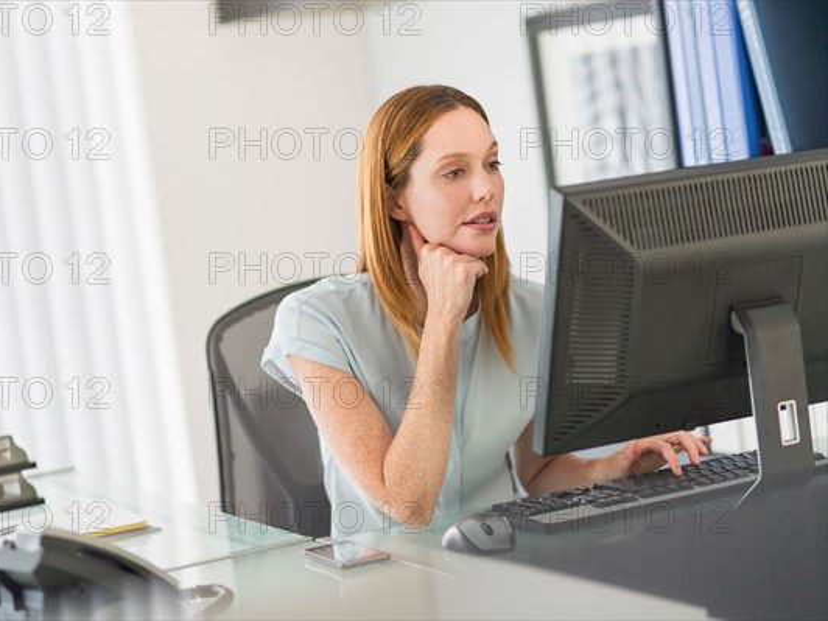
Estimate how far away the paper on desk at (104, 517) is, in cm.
277.7
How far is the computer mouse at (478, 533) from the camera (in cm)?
238.5
